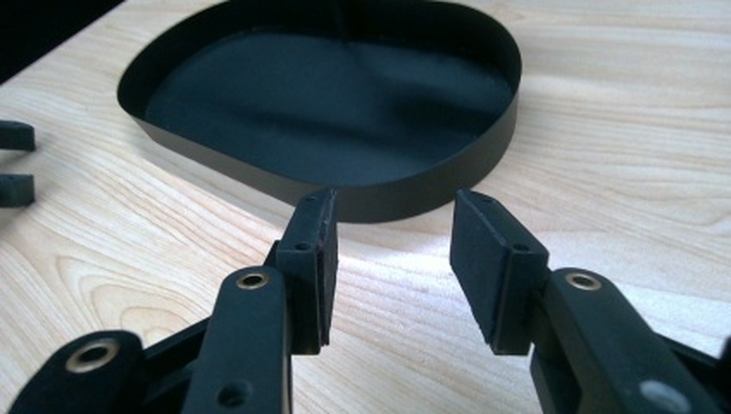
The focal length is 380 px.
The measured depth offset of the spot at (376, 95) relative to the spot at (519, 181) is 60 millimeters.
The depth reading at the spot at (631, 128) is 182 millimeters.
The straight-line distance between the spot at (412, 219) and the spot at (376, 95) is 98 millimeters.
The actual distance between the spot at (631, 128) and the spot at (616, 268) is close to 79 millimeters.
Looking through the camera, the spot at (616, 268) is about 145 millimeters away.
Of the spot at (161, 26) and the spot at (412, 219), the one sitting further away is the spot at (161, 26).
